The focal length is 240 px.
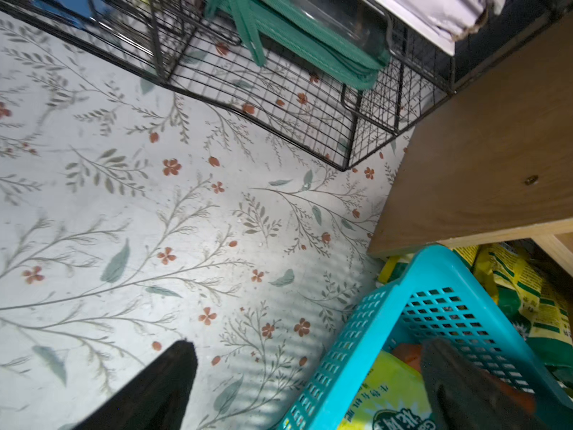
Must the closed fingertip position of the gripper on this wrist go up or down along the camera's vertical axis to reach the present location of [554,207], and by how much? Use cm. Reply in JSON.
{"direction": "up", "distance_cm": 5.5}

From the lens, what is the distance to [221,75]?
0.919 ft

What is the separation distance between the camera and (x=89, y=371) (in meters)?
0.194

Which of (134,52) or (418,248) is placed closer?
(418,248)

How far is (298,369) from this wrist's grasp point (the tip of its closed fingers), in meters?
0.171

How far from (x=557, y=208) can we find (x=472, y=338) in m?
0.151

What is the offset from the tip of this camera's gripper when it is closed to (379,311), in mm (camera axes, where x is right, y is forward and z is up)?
(53, 58, -9)

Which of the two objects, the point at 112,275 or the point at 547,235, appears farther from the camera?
the point at 112,275

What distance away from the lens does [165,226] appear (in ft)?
0.759

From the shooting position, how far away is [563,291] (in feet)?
0.959

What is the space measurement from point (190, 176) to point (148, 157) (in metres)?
0.039

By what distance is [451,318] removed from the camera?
221 millimetres

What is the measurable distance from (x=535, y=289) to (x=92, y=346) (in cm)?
45.5

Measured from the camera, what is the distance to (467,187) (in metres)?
0.198

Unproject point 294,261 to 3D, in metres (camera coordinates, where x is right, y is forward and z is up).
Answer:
(0.010, 0.261, -0.047)

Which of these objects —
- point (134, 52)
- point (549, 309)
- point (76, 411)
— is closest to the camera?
point (76, 411)

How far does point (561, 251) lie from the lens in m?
0.140

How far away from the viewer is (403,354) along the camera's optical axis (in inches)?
9.69

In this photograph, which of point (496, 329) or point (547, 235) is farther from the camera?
point (496, 329)

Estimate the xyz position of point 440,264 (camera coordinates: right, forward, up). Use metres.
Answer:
(0.131, 0.194, -0.040)

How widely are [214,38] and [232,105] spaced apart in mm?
80

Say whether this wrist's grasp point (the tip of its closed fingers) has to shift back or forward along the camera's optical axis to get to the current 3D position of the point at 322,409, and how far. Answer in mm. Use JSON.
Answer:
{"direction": "forward", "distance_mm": 34}

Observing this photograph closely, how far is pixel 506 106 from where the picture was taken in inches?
8.08

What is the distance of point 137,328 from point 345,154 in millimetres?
278

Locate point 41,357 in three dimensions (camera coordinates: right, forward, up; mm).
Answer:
(-175, 188, -96)

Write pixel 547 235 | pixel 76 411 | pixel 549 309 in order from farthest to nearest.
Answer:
1. pixel 549 309
2. pixel 76 411
3. pixel 547 235

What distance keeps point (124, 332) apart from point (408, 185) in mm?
319
